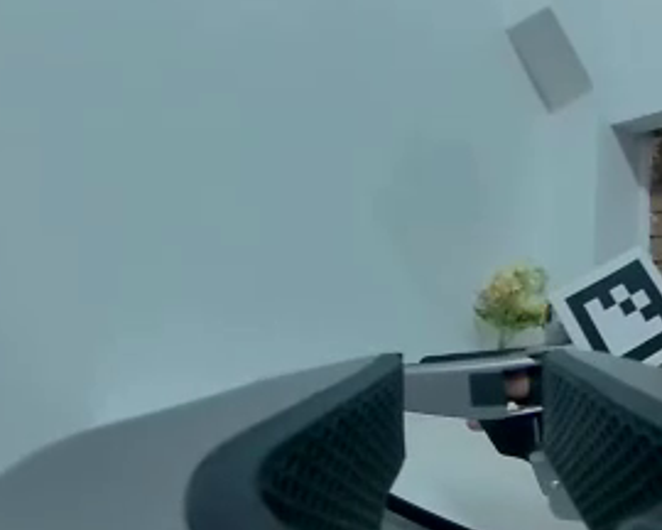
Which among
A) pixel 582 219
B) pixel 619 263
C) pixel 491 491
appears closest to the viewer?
pixel 619 263

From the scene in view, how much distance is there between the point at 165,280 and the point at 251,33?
406 millimetres

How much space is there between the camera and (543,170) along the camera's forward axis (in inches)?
28.70

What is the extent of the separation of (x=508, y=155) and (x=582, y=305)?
2.105ft

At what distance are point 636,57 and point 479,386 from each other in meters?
0.824

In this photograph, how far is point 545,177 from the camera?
0.725 meters

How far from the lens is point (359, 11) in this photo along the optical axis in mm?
601

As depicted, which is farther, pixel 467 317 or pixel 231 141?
pixel 467 317

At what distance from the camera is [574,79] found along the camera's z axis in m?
0.616

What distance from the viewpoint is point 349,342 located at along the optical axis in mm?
648

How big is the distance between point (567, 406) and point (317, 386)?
2.44 inches

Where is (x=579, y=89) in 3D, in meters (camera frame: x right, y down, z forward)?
(0.529, -0.380, 0.620)

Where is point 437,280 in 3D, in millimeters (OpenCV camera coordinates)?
(194, 34, 681)

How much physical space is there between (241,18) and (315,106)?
7.71 inches

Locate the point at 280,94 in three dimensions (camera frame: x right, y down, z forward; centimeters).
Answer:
(-9.4, -27.1, 58.7)

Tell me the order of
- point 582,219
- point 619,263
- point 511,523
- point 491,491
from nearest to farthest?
point 619,263 < point 511,523 < point 491,491 < point 582,219

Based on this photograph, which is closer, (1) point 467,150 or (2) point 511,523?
(2) point 511,523

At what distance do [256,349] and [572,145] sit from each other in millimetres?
737

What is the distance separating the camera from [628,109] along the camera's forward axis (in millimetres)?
554

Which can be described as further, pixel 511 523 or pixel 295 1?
pixel 295 1

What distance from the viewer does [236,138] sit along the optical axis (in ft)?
1.898

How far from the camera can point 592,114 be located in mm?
605

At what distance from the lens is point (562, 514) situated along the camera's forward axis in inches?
7.17
